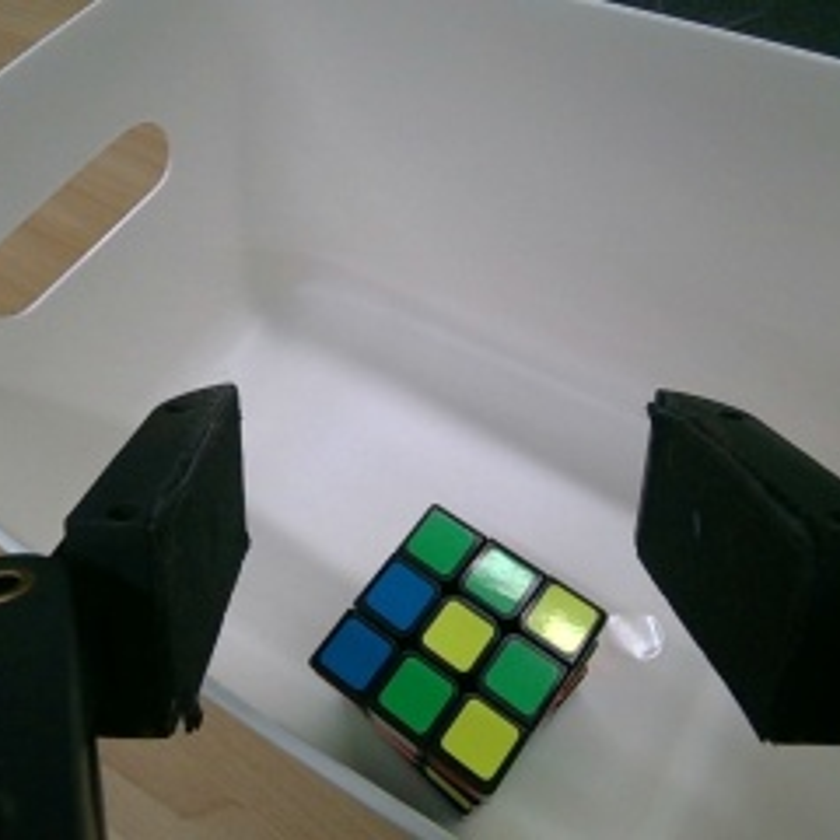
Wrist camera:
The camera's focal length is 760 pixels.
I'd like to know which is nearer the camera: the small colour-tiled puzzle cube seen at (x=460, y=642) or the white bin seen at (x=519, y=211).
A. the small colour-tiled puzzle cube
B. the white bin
A. the small colour-tiled puzzle cube
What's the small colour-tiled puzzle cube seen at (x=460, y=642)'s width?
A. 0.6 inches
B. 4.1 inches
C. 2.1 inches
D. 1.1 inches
C. 2.1 inches
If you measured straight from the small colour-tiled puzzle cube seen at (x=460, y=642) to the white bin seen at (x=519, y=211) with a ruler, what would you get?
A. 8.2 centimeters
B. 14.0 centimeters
B. 14.0 centimeters
